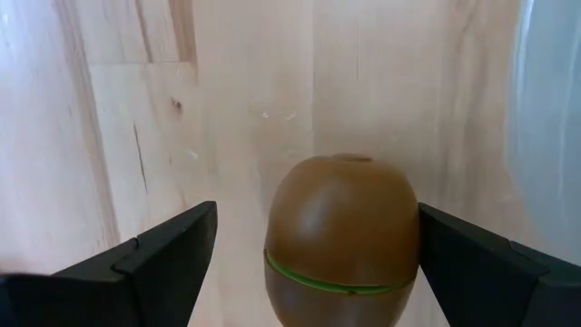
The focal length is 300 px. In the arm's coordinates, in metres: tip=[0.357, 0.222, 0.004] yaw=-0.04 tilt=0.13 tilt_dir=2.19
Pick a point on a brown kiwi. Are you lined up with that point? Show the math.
Brown kiwi: at (342, 231)
Spot straight below the gripper: (320, 217)
Gap right in the picture: about 0.006 m
Gap up in the picture: about 0.006 m (measured parallel to the ground, though from here the point appears below the landing spot)
Picture right, in the arm's axes = (cos(yaw), sin(yaw)) = (cos(-0.04), sin(-0.04)) = (0.999, -0.040)
Picture up, in the arm's axes = (-sin(yaw), cos(yaw)) = (0.040, 0.999)
Move = gap right * picture right + gap up * picture up = 0.006 * (0.999, -0.040) + 0.006 * (0.040, 0.999) = (0.006, 0.006) m
Goal = tip + move = (0.357, 0.222) + (0.006, 0.006) = (0.363, 0.228) m
Length of the move = sqrt(0.006^2 + 0.006^2) = 0.008 m
Lined up (within 0.02 m)? 0.008 < 0.02, so yes
